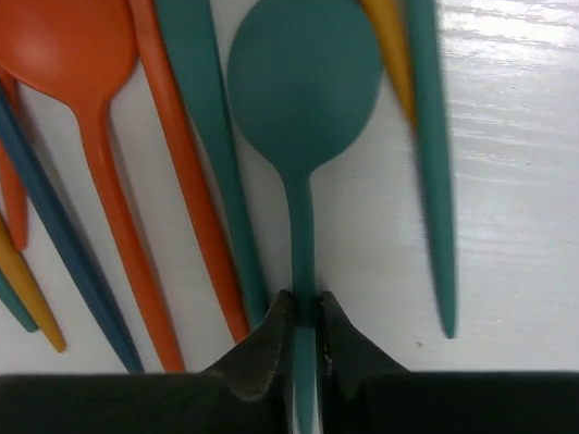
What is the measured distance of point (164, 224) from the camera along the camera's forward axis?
0.464ft

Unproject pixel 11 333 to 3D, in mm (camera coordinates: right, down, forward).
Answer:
(-109, 46, 171)

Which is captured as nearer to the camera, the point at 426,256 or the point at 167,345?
the point at 426,256

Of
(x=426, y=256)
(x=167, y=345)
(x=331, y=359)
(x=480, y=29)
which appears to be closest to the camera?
(x=331, y=359)

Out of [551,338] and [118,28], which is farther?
[551,338]

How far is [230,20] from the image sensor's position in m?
0.113

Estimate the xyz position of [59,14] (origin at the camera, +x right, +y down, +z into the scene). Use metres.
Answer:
(-0.057, -0.050, 0.110)

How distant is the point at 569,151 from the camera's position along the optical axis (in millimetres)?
116

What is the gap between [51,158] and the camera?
0.446 feet

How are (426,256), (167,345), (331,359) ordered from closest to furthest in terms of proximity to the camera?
(331,359) < (426,256) < (167,345)

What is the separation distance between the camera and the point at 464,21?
4.18 inches

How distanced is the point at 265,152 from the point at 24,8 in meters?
0.068

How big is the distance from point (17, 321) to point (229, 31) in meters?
0.136

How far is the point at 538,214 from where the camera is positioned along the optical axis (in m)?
0.125

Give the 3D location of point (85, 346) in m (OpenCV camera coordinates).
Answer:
(-0.080, 0.051, 0.169)

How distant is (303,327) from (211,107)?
0.251ft

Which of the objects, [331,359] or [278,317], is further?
[278,317]

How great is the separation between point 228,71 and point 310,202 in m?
0.042

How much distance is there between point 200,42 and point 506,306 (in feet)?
0.411

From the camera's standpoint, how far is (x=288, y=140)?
0.373 feet

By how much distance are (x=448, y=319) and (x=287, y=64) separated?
0.319 feet

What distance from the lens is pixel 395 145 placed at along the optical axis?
12.1 cm

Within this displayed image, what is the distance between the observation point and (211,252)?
13.9 cm
